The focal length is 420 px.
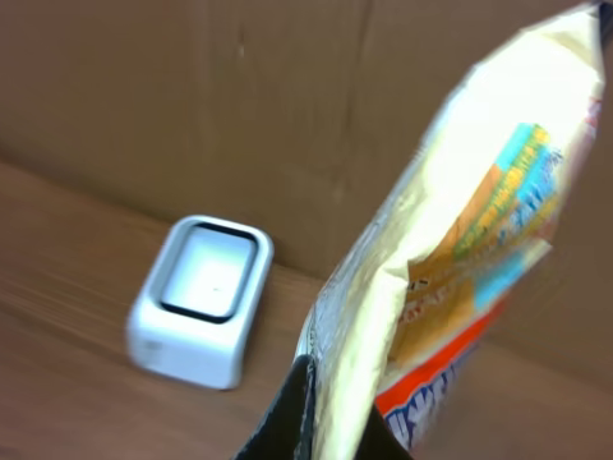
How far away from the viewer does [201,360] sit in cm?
33.6

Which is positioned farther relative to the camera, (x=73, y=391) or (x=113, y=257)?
(x=113, y=257)

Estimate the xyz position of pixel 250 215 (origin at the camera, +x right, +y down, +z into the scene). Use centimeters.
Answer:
(-6.0, -1.6, 45.5)

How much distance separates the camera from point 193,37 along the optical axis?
35.4 cm

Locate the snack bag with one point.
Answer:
[466, 243]

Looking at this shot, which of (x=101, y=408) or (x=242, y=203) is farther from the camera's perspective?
(x=242, y=203)

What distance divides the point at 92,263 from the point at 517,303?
0.433m

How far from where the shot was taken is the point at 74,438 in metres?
0.319

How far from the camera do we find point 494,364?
399mm

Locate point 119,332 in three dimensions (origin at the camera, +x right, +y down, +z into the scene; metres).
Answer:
(-0.173, 0.095, 0.390)

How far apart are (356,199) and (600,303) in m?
0.231

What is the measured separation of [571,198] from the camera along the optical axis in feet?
1.000

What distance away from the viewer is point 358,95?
12.82 inches

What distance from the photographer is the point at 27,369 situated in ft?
1.167

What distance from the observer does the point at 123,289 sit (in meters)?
0.427

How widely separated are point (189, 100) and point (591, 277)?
391 millimetres

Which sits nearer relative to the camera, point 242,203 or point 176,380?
point 176,380

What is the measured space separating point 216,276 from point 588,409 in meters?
0.360
